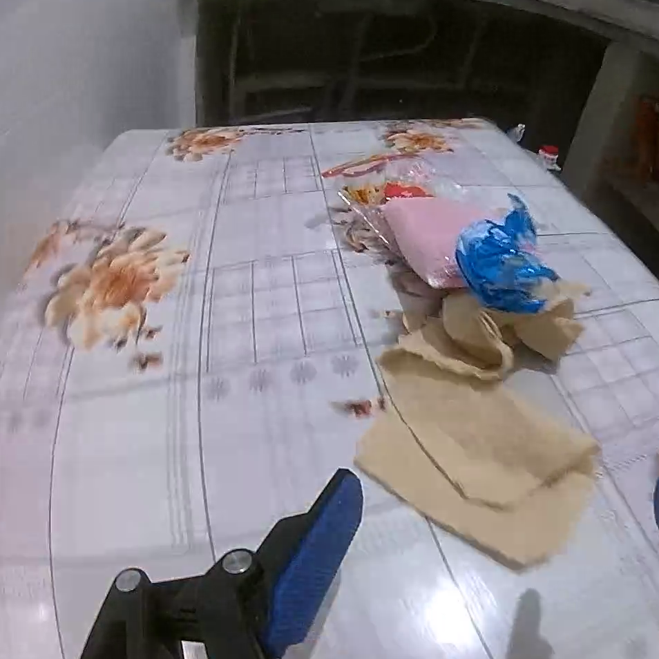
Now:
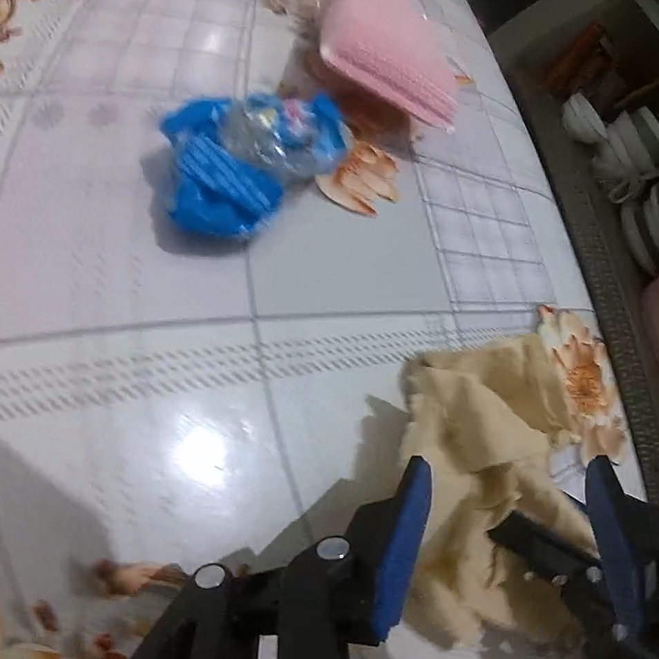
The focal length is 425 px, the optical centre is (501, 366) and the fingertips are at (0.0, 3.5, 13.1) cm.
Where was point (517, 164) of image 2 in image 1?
[620, 283]
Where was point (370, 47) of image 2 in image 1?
[450, 257]
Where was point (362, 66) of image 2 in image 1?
[452, 275]
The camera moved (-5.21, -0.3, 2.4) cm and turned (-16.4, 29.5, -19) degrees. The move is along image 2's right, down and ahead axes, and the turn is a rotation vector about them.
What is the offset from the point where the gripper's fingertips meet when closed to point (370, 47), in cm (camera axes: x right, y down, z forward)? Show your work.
In image 1: (450, 257)
Lens distortion: too large to triangulate
Depth by eye ~ 14.1 cm
Right of the camera ~ -5.8 cm
Down from the camera ~ -14.0 cm
Offset = (right, down, depth) - fingertips = (-5.8, -14.0, 14.1) - (0.0, 3.5, 13.1) = (-5.8, -17.5, 1.0) cm
Between the fingers? no
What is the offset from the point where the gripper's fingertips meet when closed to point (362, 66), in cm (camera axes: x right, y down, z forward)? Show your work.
In image 1: (452, 275)
Lens distortion: too large to triangulate
Depth by eye ~ 14.4 cm
Right of the camera ~ -6.1 cm
Down from the camera ~ -13.1 cm
Offset = (right, down, depth) - fingertips = (-6.1, -13.1, 14.4) - (0.0, 3.5, 13.1) = (-6.1, -16.6, 1.3) cm
Between the fingers? no
